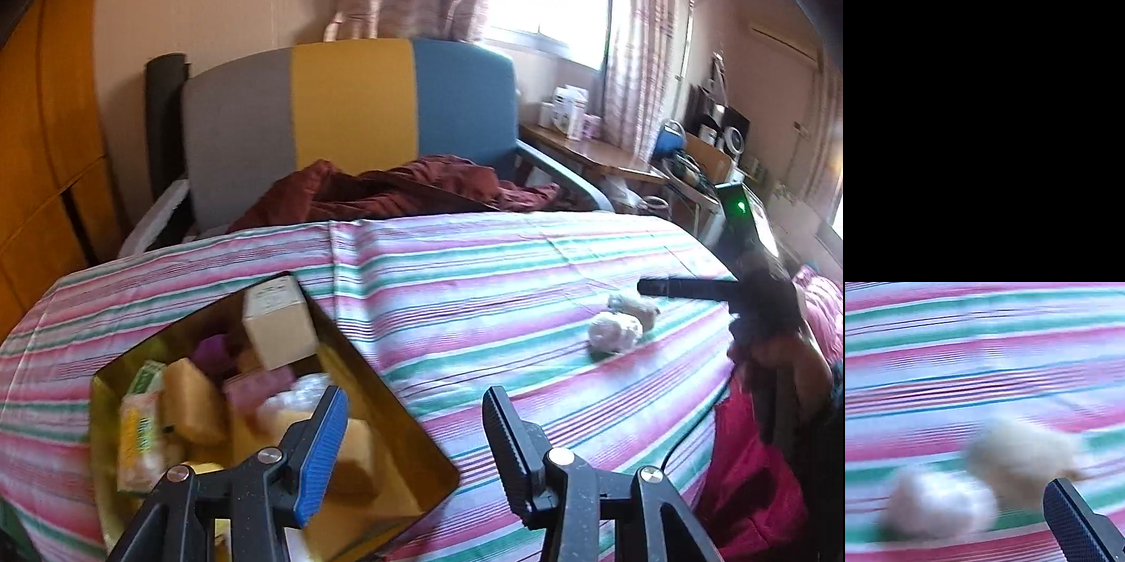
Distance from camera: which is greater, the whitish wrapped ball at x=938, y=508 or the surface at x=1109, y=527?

whitish wrapped ball at x=938, y=508

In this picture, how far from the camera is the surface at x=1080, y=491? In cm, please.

22.2

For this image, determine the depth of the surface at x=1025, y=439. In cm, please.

19.6

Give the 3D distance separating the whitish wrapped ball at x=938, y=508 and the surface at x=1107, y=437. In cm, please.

14.9

